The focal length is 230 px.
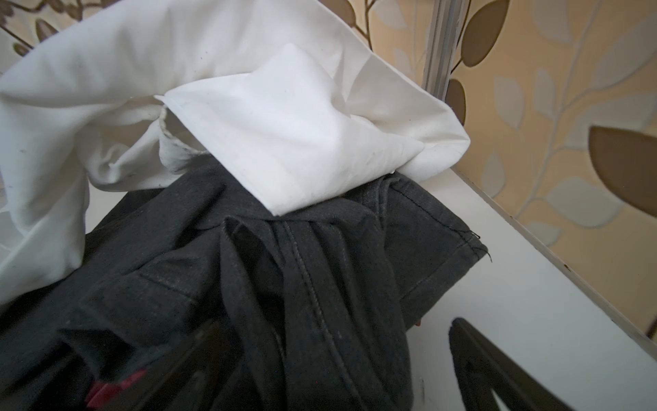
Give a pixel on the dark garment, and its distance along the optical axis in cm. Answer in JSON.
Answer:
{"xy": [320, 285], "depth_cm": 10.6}

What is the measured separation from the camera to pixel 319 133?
132 millimetres

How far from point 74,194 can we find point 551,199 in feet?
1.49

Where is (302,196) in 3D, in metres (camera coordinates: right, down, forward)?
(-0.017, -0.002, 0.124)

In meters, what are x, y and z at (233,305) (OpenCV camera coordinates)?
(-0.046, 0.044, 0.104)

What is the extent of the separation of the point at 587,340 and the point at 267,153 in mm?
269

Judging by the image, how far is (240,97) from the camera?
0.15 m

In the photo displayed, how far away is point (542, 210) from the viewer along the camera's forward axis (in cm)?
30.1

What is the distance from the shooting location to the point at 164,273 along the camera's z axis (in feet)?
0.36

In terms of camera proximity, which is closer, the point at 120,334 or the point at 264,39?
the point at 120,334

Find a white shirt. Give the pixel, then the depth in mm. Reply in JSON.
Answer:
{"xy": [284, 136], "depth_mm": 135}

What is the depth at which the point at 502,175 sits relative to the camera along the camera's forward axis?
0.35m

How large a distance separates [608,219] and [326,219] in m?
0.30

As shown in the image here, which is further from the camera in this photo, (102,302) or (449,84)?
(449,84)

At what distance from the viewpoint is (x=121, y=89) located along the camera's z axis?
0.445 feet

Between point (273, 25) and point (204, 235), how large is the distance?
0.436 feet

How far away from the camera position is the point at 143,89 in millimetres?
144

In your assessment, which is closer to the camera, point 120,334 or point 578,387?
point 120,334

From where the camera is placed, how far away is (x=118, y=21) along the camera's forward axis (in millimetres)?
123
